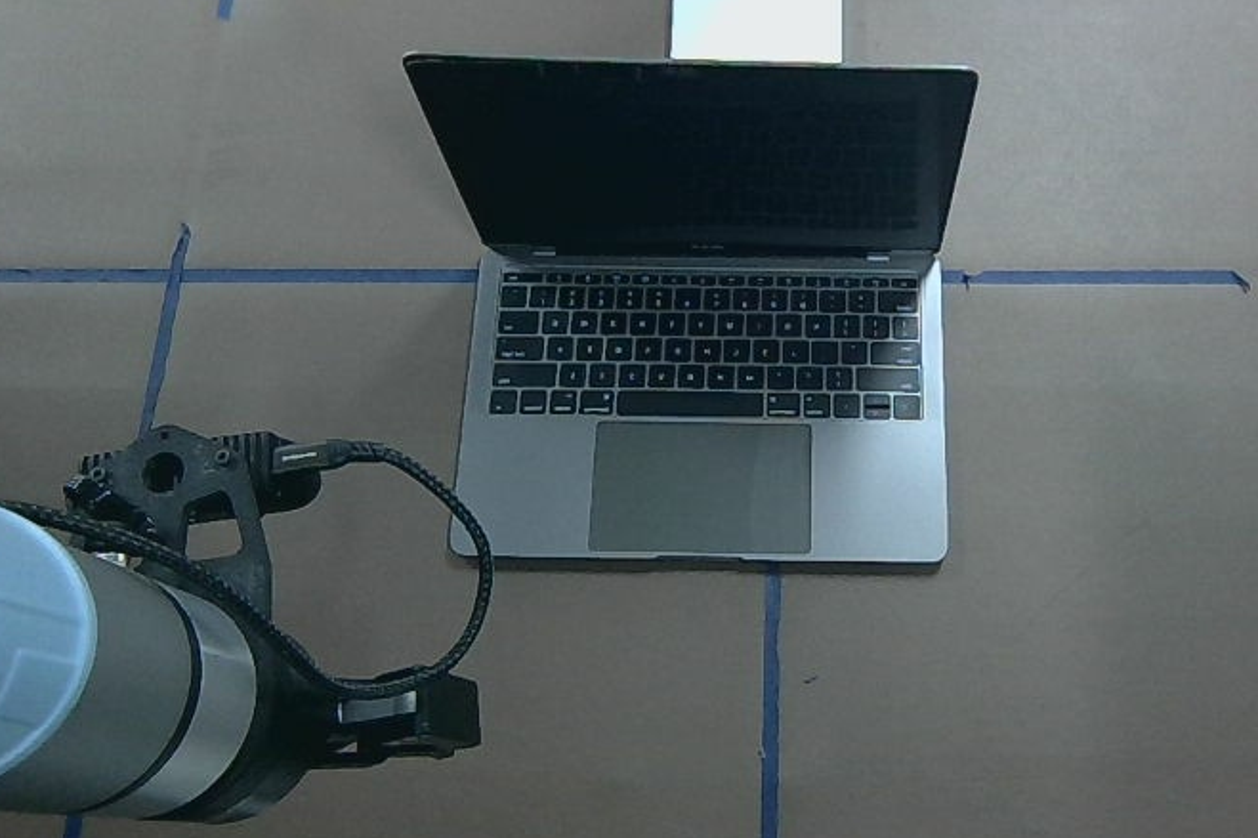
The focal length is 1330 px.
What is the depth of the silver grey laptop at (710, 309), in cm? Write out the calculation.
Actual size ~ 31.3 cm
Edge pixels: (474, 309), (945, 309)
Size in pixels = 945 - 474 = 471 px
Distance = focal length * actual size / size in pixels = 1330 * 31.3 / 471 = 88.4 cm
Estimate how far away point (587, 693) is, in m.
0.80
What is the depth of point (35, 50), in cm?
95.5
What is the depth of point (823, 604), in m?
0.82
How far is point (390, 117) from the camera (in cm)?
93.9
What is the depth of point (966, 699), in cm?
79.8
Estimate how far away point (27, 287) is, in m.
0.89
